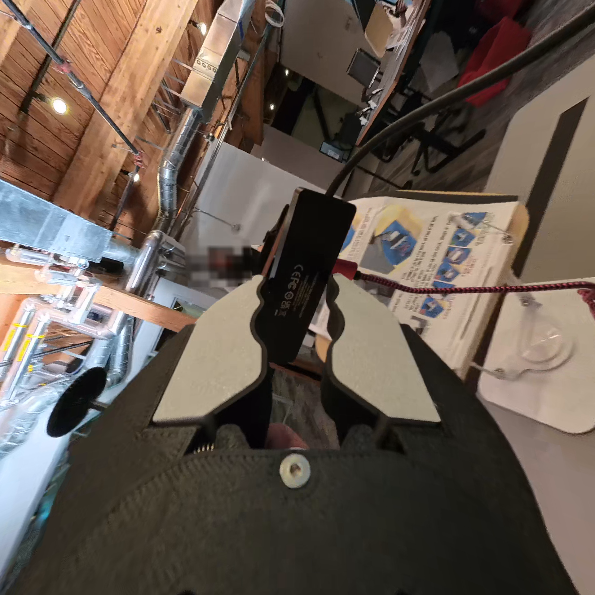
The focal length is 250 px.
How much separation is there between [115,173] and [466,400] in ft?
11.661

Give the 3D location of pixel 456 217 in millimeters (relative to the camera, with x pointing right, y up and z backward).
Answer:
(246, 124, -385)

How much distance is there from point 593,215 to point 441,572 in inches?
24.25

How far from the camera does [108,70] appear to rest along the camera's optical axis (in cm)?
256.0

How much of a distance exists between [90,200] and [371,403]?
3.433 meters

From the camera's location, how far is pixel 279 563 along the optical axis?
0.126 ft

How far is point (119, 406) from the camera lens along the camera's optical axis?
65 millimetres

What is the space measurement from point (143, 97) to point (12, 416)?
3321 mm

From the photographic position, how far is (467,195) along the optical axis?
0.387m

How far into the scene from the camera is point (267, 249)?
168.7 cm

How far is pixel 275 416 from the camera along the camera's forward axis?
4922 mm

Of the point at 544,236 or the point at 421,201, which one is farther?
the point at 544,236

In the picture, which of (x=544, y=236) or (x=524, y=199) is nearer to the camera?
(x=544, y=236)

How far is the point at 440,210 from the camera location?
15.85 inches

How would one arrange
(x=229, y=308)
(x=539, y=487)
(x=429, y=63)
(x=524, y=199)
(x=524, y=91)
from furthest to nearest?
(x=429, y=63) → (x=524, y=91) → (x=524, y=199) → (x=539, y=487) → (x=229, y=308)

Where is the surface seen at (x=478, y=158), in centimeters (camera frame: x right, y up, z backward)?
(141.5, 109.0, -195.4)

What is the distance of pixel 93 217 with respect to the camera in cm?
265.4

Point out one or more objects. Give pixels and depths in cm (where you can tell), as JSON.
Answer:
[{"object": "red plug", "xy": [346, 267]}, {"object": "cable", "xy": [482, 288]}, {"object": "black hub", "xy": [306, 267], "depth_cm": 13.0}]
